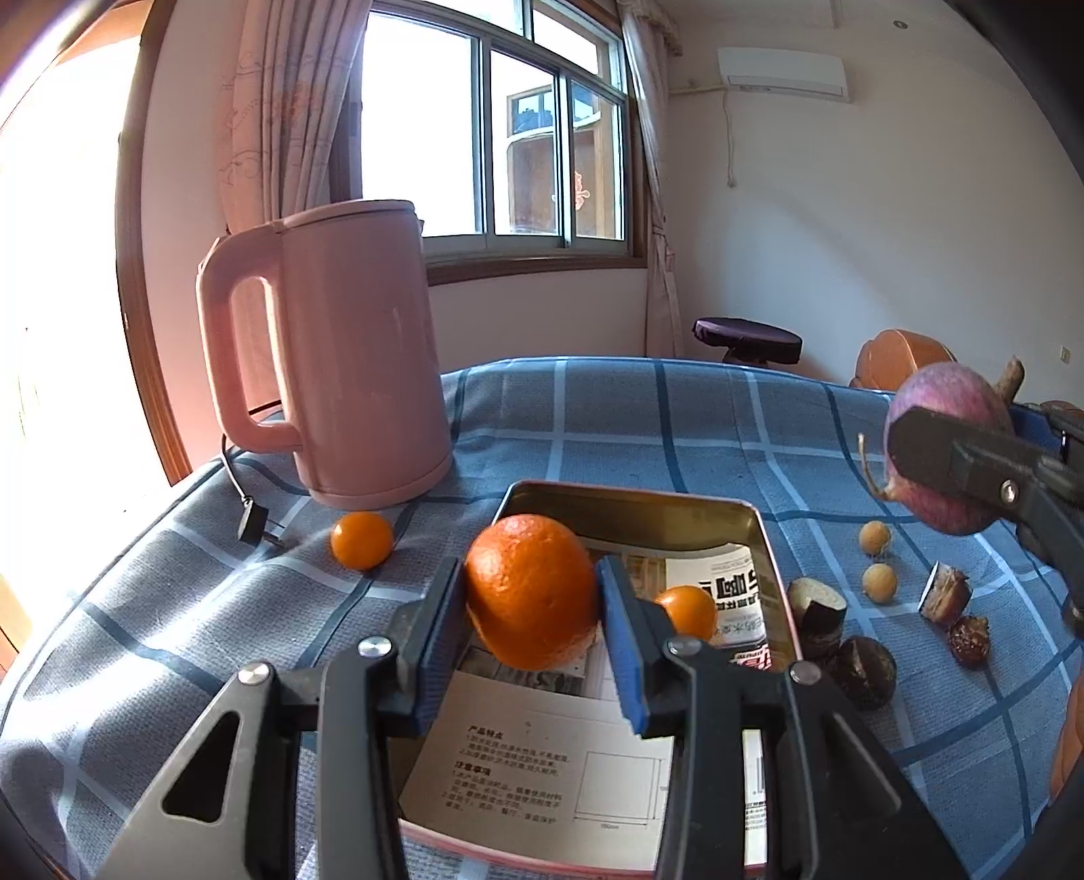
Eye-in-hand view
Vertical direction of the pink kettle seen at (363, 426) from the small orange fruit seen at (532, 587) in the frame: up
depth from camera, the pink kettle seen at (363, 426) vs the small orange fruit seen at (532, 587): farther
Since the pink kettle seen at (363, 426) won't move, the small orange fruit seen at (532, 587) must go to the left in the image to meet it.
